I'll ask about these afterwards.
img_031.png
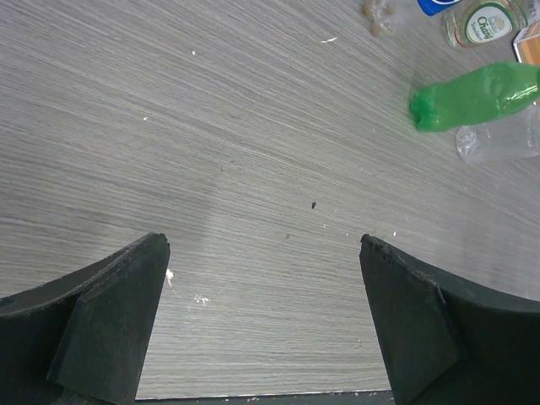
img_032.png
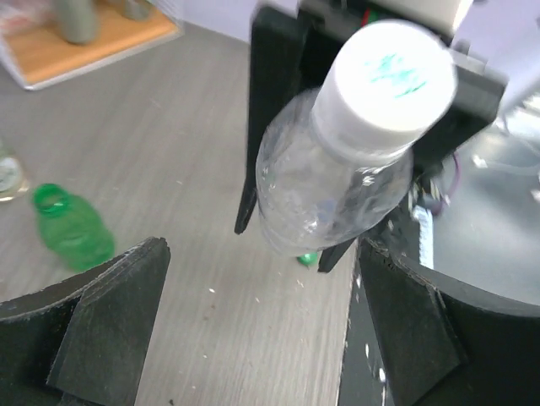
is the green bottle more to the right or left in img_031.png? Right
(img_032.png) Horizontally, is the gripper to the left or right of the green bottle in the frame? Right
